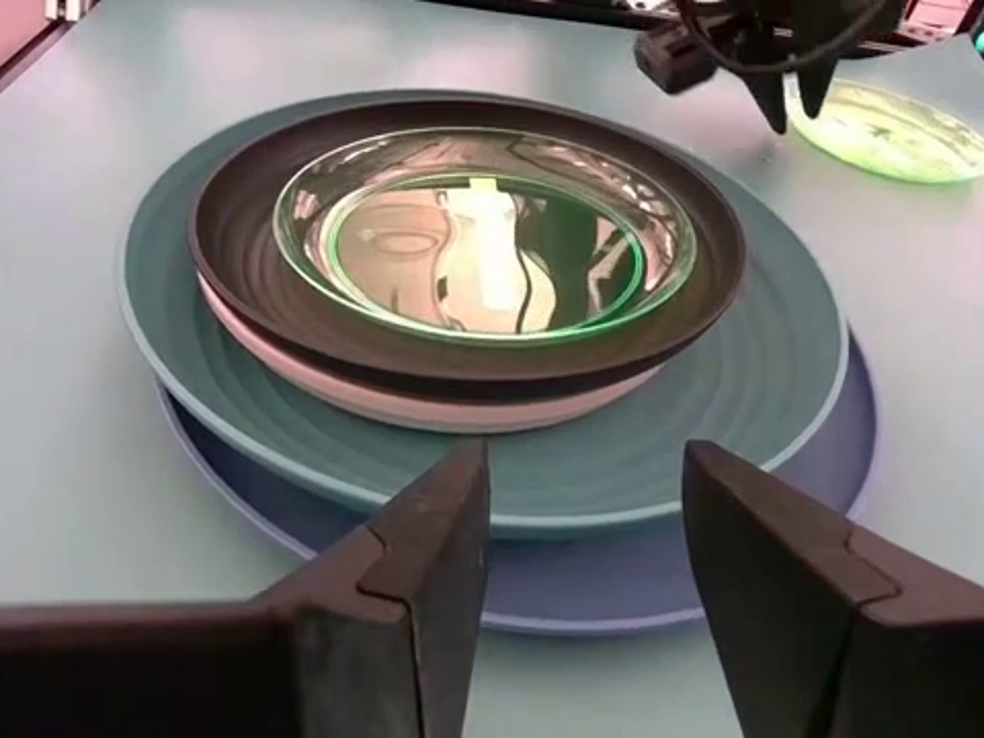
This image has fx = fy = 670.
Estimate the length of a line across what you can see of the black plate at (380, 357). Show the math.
Physical size ≈ 18.8 cm
Opposite edges: (193, 220), (740, 277)
Apparent size = √((740 - 193)² + (277 - 220)²) = 550 px
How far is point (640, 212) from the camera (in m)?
0.28
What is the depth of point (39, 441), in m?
0.21
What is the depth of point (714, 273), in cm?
24.3
